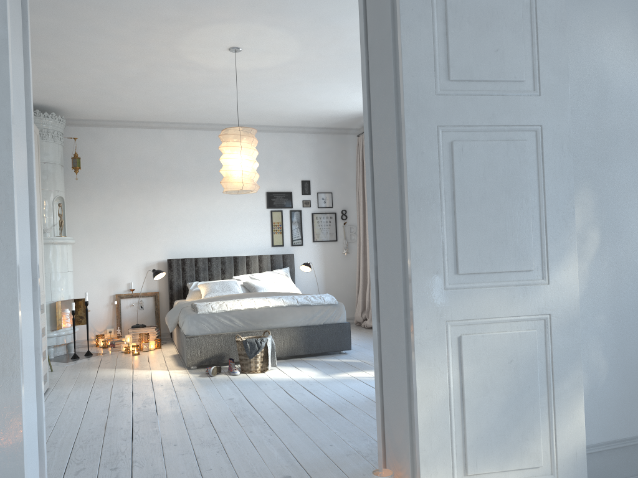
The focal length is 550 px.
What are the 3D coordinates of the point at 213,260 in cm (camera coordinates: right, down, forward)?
(-138, 15, 723)

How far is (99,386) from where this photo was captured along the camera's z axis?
15.2 ft

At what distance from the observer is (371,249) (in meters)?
2.34

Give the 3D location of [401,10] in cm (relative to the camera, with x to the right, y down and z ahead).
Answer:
(30, -87, 201)

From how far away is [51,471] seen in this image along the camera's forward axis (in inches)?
109

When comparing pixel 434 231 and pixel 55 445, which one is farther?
pixel 55 445

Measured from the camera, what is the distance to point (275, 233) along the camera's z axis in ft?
25.1

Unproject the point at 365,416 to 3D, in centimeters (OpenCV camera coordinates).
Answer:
(29, 105, 346)

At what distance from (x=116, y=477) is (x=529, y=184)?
2.30 m

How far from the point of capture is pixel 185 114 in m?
6.80

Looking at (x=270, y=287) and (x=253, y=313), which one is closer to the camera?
(x=253, y=313)

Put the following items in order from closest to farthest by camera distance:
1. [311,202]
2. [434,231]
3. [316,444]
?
1. [434,231]
2. [316,444]
3. [311,202]

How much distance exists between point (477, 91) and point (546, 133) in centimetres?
32

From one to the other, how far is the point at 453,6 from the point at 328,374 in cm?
334

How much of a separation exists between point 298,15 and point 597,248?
9.22 ft

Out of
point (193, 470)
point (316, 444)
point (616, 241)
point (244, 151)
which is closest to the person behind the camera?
point (616, 241)

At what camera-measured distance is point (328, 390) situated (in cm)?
416

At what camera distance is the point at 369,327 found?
24.2 ft

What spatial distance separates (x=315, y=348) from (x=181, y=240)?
8.94 ft

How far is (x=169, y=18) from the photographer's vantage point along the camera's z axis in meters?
4.08

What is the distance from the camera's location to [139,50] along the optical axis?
4668 mm

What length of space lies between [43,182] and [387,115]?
519 centimetres

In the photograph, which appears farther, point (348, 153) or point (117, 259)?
point (348, 153)
